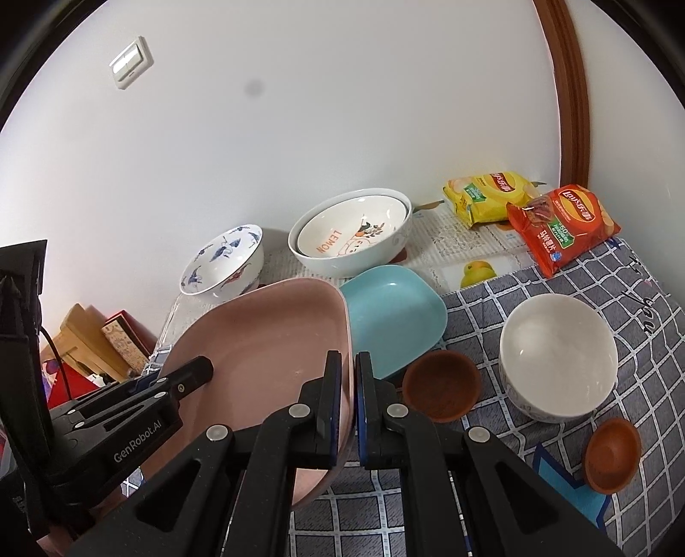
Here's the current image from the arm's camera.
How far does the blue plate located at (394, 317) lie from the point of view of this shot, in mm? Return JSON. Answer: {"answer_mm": 316}
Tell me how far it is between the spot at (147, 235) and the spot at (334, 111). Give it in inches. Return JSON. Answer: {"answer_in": 19.4}
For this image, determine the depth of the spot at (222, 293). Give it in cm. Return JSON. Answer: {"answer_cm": 38.3}
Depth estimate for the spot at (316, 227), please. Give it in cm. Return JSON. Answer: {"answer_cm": 45.7}
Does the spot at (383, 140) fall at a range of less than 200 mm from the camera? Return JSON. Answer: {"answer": false}
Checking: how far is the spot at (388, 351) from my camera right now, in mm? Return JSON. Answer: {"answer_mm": 288}
